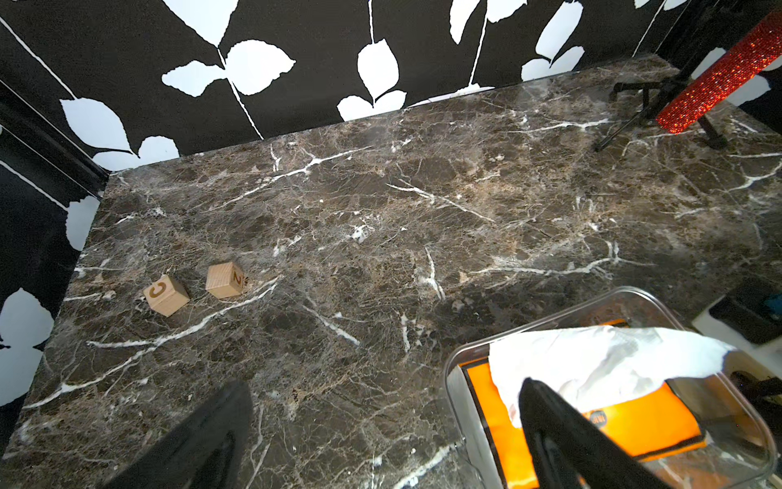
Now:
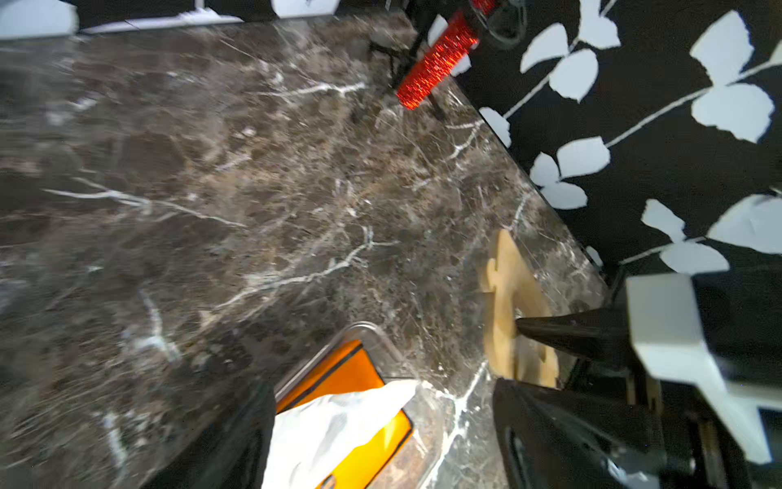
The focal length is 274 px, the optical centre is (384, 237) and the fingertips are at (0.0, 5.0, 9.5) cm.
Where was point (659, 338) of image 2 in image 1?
out of view
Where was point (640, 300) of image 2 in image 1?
out of view
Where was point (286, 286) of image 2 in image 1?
[525, 273]
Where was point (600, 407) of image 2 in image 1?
out of view
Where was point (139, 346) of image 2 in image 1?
[422, 281]
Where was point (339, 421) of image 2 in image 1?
[623, 349]
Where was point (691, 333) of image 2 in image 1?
out of view
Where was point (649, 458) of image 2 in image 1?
out of view
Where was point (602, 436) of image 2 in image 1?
out of view
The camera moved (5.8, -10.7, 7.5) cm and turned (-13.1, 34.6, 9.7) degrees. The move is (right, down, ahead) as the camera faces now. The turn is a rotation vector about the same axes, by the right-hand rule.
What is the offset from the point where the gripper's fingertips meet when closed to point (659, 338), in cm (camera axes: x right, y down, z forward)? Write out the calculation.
Match in image 1: out of view, so can't triangulate
Depth by eye ≈ 10.1 cm
Right of the camera ≈ 10.2 cm
Down from the camera ≈ 3.5 cm
From the fingertips = (right, down, depth) - fingertips = (10.2, 3.5, 10.1) - (0.0, 5.0, 9.5) = (10.2, -1.5, 0.6) cm
Between the fingers? no
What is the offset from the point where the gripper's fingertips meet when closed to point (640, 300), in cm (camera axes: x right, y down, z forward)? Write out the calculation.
Match in image 1: out of view, so can't triangulate
Depth by eye ≈ 11.2 cm
Right of the camera ≈ 10.5 cm
Down from the camera ≈ 2.4 cm
From the fingertips = (right, down, depth) - fingertips = (10.5, 2.4, 11.2) - (0.0, 5.0, 9.5) = (10.5, -2.6, 1.7) cm
Between the fingers? no
